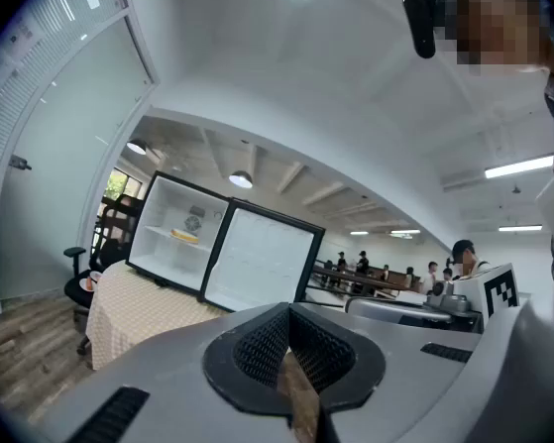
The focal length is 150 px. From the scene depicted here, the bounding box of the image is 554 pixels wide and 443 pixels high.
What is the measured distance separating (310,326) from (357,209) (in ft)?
15.854

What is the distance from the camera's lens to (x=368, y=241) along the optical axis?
478.2 centimetres

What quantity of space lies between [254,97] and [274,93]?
269mm

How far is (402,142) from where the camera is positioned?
182.8 centimetres

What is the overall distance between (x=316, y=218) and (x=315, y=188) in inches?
41.88

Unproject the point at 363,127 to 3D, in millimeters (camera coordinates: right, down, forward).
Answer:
(1213, -1374, 1777)

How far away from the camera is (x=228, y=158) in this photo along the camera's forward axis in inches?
149.79

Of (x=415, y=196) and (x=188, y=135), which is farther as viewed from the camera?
(x=188, y=135)

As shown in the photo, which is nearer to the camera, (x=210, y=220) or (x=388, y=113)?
(x=210, y=220)

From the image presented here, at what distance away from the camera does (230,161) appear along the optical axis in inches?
151.72

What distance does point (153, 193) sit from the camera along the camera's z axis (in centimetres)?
58.4

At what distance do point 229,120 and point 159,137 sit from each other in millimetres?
3248

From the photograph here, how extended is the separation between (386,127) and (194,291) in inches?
117.50

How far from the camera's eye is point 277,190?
14.971 feet

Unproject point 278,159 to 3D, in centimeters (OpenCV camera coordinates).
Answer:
(3.8, -149.2, 344.8)

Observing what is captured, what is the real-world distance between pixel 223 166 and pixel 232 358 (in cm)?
440.7

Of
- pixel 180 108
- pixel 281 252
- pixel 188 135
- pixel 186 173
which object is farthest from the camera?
pixel 186 173

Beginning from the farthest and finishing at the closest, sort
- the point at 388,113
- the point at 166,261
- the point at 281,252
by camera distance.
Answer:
1. the point at 388,113
2. the point at 166,261
3. the point at 281,252

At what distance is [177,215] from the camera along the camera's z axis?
0.776 meters

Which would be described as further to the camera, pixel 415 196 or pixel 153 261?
pixel 415 196

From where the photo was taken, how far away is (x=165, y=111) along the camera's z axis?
1.325m

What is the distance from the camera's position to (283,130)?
1.555 m

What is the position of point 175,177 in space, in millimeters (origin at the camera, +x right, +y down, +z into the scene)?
(-456, -200, 602)
